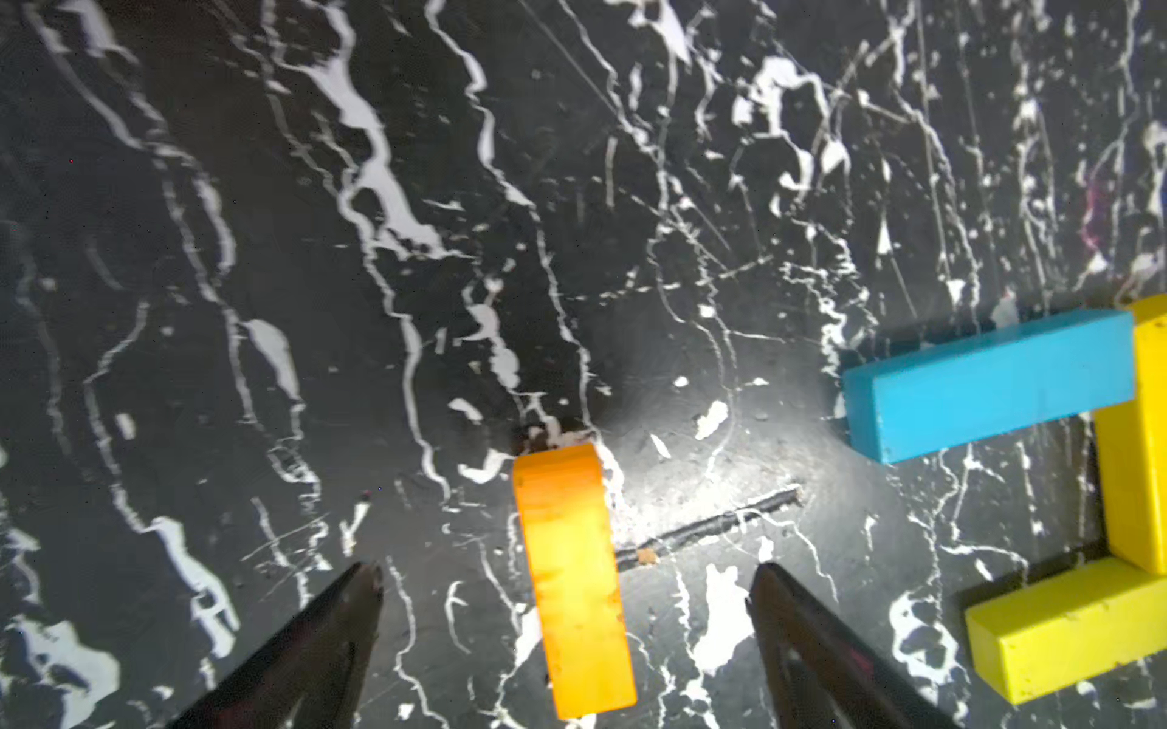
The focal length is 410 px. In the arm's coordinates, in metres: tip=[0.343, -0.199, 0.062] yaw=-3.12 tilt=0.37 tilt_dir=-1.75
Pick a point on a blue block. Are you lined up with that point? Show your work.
Blue block: pixel (988, 386)
Where the gripper would land: (563, 515)
Error right in the picture: about 0.139 m
Error up in the picture: about 0.036 m
Picture right, in the arm's axes = (cos(yaw), sin(yaw)) = (cos(-3.12), sin(-3.12)) = (-1.000, -0.022)
Picture up, in the arm's axes = (-sin(yaw), cos(yaw)) = (0.022, -1.000)
Move = error right * picture right + error up * picture up = 0.139 * (-1.000, -0.022) + 0.036 * (0.022, -1.000) = (-0.138, -0.039) m
Target = tip + move = (0.343, -0.199) + (-0.138, -0.039) = (0.205, -0.238) m
Length of the move = sqrt((-0.138)^2 + (-0.039)^2) = 0.143 m
Lined up (within 0.02 m)? 0.143 >= 0.02, so no
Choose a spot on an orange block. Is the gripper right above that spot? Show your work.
Orange block: pixel (572, 581)
Where the gripper would land: (563, 515)
Error right in the picture: about 0.003 m
Error up in the picture: about -0.022 m
Picture right, in the arm's axes = (cos(yaw), sin(yaw)) = (cos(-3.12), sin(-3.12)) = (-1.000, -0.022)
Picture up, in the arm's axes = (-sin(yaw), cos(yaw)) = (0.022, -1.000)
Move = error right * picture right + error up * picture up = 0.003 * (-1.000, -0.022) + (-0.022) * (0.022, -1.000) = (-0.003, 0.022) m
Target = tip + move = (0.343, -0.199) + (-0.003, 0.022) = (0.340, -0.177) m
Length of the move = sqrt((-0.003)^2 + 0.022^2) = 0.022 m
Lined up (within 0.02 m)? 0.022 >= 0.02, so no
